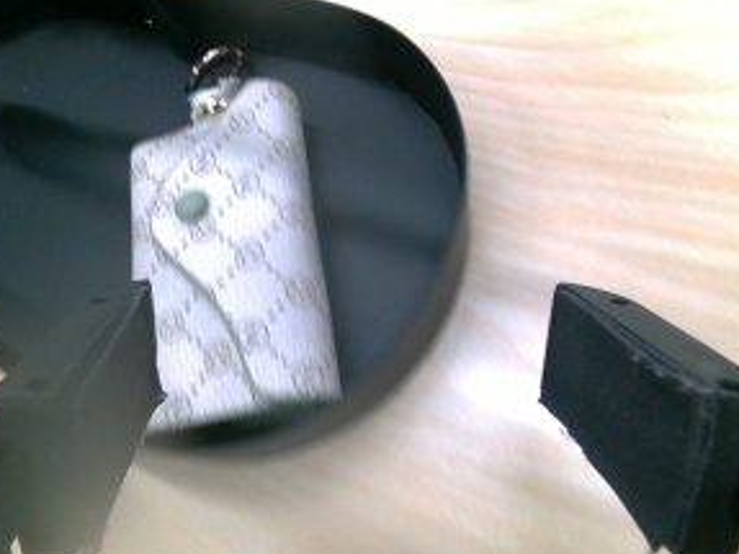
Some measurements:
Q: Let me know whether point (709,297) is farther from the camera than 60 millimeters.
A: yes
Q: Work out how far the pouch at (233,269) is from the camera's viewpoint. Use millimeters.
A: 153 millimeters
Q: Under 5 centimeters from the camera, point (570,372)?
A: no
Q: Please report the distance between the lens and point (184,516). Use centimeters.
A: 15.6 centimeters
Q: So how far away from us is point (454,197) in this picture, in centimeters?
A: 17.5 centimeters
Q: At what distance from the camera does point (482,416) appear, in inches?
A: 6.0 inches
